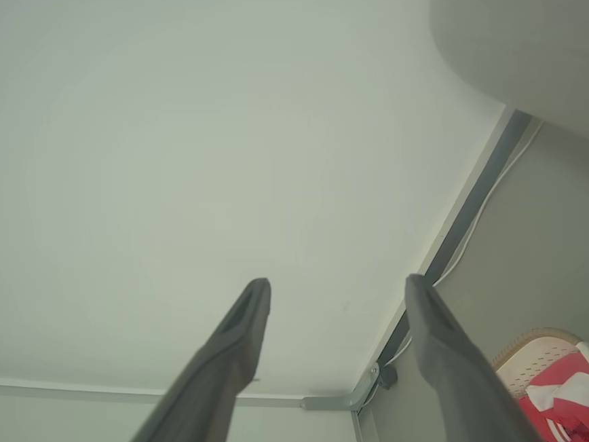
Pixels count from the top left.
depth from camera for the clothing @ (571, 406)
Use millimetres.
334 millimetres.
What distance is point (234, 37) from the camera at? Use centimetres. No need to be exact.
56 centimetres.
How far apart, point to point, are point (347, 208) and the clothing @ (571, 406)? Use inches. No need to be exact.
20 inches.
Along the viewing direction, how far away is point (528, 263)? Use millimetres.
574 millimetres.
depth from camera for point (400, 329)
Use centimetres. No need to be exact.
92 centimetres.
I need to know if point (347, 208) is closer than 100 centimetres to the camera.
Yes.
